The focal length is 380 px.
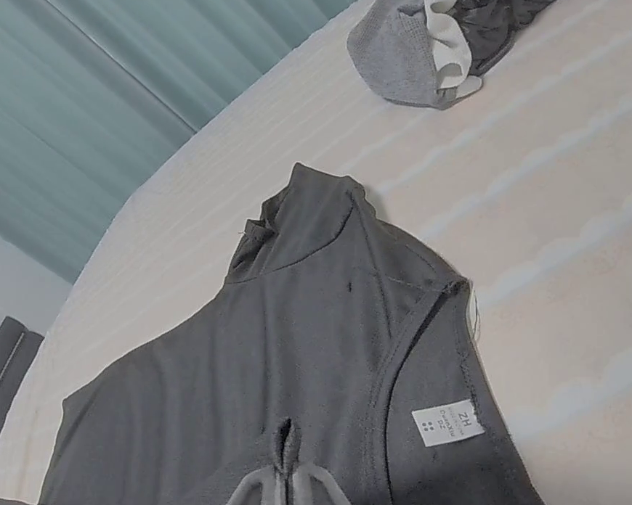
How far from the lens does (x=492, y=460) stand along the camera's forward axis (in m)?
0.15

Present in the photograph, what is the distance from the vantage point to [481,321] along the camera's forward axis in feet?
0.67

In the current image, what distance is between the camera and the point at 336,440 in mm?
206

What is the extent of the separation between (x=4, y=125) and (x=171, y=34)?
1.10 meters

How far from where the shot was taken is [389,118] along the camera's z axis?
41.8cm

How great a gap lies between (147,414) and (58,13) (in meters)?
1.82

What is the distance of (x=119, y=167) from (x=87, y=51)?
0.63 metres

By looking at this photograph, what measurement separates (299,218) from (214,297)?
129mm

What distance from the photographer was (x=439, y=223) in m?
0.27

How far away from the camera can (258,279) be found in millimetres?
370

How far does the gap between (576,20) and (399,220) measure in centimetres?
28.4

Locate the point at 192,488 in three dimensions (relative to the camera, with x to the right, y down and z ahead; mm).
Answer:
(-84, 166, 226)

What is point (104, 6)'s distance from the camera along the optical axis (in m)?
1.30

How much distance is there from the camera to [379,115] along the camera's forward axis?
44.0 cm

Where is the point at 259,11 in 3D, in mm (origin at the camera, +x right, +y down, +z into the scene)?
(-210, -987, 1384)

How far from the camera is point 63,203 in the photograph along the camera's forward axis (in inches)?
77.48

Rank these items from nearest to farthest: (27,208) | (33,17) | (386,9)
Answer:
(386,9)
(33,17)
(27,208)

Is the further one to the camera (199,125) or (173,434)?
(199,125)

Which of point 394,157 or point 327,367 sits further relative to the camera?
point 394,157

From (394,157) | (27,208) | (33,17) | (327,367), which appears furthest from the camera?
(27,208)

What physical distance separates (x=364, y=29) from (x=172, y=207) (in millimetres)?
601

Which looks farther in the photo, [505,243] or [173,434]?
[173,434]

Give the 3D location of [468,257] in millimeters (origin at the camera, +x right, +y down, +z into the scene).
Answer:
(98, 2, 236)
